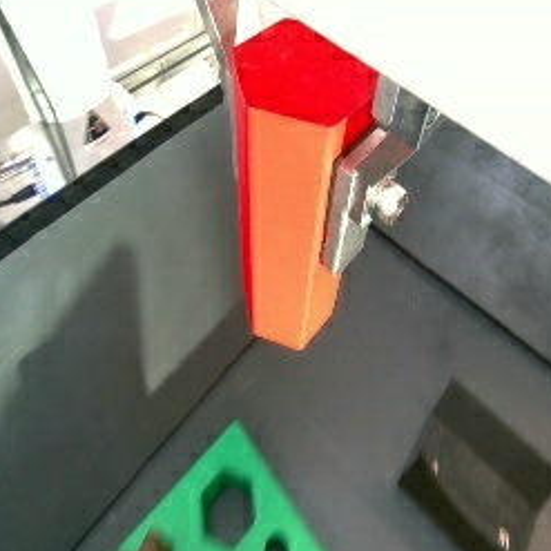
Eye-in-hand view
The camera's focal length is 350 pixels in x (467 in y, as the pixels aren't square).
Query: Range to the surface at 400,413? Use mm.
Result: 414
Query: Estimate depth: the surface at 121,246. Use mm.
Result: 360
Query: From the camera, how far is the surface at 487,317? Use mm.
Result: 481
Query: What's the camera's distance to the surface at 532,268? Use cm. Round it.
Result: 45
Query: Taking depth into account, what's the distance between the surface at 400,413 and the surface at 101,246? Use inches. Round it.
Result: 14
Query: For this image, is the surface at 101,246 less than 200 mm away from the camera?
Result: no
